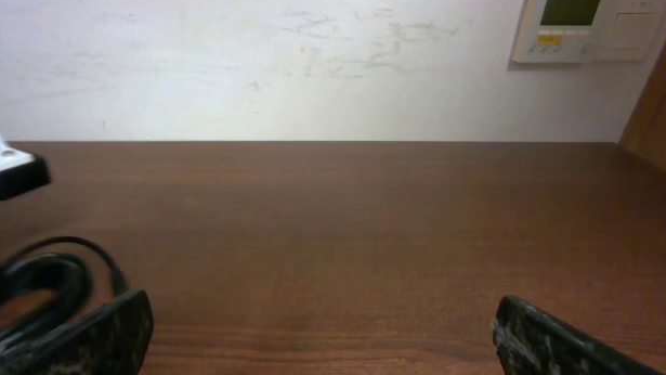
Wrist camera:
How far from the point at x=312, y=180 is the point at x=395, y=66 (mm)? Just the number.
239
Estimate, in the real 3D scene, the distance from the point at x=364, y=72 to the point at x=542, y=25. Give it in mm. Just the number.
278
At what distance from the camera does the point at x=364, y=72 appear (mm)? Just the number.
578
Need depth of the point at x=312, y=180 from the camera. Give it in mm. Just the number.
510
Please report the distance between the lens and the point at x=542, y=25. Give it in mm. Just the number.
541
